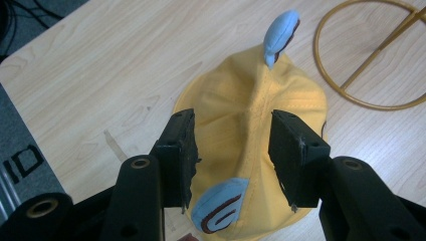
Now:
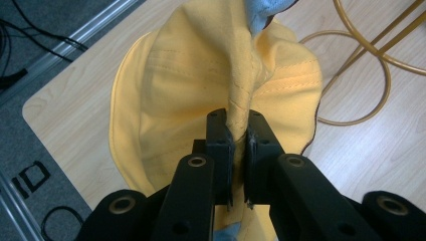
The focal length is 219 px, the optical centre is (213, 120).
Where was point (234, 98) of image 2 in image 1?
moved
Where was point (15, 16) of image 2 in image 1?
out of view
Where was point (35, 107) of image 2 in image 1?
[13, 68]
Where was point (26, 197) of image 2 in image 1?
[16, 182]
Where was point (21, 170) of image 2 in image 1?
[14, 153]
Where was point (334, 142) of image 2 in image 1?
[372, 129]
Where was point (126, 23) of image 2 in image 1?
out of view
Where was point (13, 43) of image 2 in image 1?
[19, 23]
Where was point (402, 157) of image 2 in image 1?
out of view
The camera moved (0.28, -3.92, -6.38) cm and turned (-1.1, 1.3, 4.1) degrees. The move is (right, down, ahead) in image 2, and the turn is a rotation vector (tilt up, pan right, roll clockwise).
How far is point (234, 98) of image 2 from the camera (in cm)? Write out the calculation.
In image 1: it moved, so can't triangulate
Estimated depth ~ 8.9 cm
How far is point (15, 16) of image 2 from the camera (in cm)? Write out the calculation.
In image 1: out of view, so can't triangulate
Estimated depth ~ 116.0 cm
